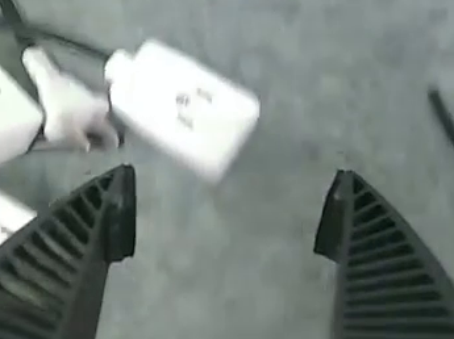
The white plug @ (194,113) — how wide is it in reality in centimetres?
3.3 cm
